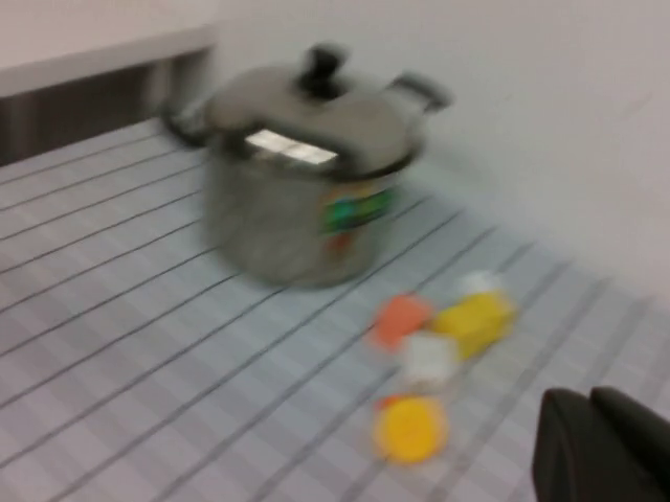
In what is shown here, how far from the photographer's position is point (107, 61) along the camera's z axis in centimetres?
84.0

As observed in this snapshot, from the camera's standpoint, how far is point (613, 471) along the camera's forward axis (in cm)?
8.4

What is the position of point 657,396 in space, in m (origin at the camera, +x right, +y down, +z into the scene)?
(0.316, 0.132, 0.604)

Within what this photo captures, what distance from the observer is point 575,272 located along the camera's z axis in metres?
0.740

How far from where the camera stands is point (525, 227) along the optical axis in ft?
2.582

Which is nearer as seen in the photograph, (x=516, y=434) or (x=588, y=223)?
(x=516, y=434)

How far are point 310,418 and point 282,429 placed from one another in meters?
0.027

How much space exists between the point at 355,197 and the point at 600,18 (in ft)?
1.076

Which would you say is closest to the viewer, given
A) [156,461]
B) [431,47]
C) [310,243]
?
[156,461]

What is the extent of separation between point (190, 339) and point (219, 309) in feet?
0.149

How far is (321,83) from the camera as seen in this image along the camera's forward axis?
2.015 ft

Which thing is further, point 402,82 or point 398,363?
point 402,82

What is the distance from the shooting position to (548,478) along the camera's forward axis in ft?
0.355

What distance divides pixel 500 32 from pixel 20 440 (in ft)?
2.029

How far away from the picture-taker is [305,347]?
552 mm

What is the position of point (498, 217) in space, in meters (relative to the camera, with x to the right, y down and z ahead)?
(0.220, -0.053, 0.804)

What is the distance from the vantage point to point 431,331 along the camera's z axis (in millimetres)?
571

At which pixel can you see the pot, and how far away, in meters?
(283, 235), 0.569 meters
